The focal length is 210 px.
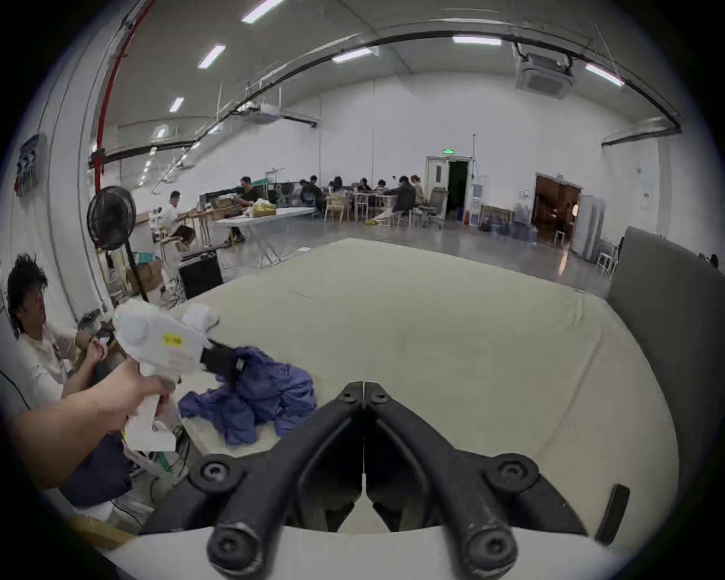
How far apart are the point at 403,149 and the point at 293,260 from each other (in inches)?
273.48

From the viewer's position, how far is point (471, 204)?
18.934 feet

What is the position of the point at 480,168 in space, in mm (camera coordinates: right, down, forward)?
(3588, -3687, 5183)

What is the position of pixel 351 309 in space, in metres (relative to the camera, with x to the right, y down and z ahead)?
(-0.036, 0.066, 0.722)

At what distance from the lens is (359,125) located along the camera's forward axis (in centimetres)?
644.1

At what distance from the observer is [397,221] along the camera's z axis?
16.943 feet

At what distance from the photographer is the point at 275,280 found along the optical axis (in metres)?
0.938

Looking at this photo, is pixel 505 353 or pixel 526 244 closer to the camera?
pixel 505 353

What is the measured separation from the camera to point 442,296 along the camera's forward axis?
813mm

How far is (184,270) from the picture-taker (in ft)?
4.526

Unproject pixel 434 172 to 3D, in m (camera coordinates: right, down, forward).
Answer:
(2.337, -3.807, 6.011)

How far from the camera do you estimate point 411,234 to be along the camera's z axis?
434.9cm

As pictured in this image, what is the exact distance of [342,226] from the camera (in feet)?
16.549

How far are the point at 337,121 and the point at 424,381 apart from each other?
30.791ft

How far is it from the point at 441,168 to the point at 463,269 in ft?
20.939

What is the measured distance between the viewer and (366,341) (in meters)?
0.577

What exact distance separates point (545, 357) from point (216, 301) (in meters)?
1.192

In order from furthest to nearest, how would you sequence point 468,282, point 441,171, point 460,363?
point 441,171, point 468,282, point 460,363

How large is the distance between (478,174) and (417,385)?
7.023 m

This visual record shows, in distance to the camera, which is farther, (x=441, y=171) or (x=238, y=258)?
(x=441, y=171)

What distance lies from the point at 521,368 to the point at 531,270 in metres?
3.295

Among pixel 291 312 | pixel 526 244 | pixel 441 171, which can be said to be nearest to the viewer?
pixel 291 312
